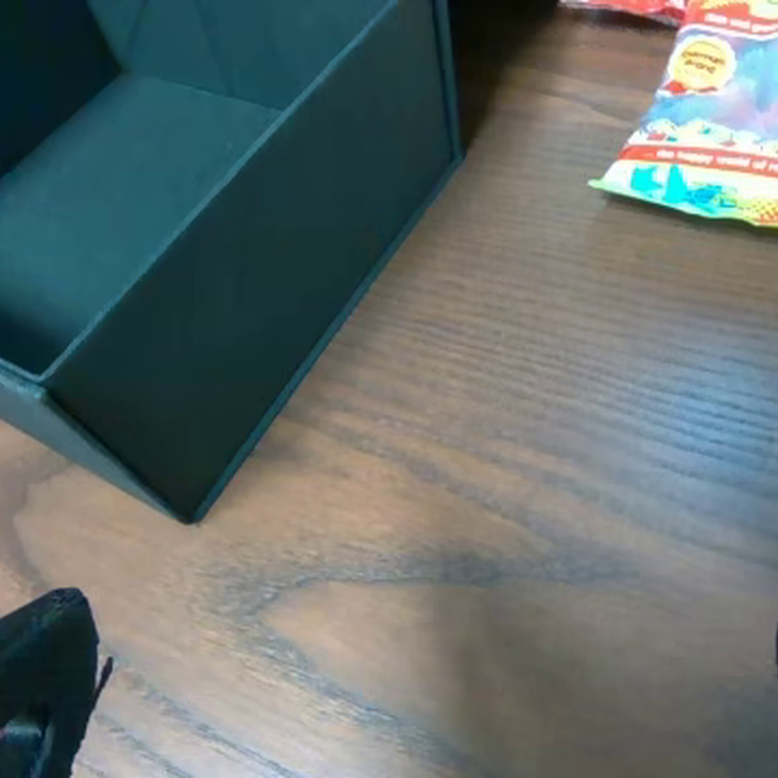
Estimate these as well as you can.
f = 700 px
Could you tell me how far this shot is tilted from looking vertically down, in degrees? 33
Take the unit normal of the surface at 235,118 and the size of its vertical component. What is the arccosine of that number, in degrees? 1
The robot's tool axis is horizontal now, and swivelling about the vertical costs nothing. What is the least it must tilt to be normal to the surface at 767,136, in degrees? 88
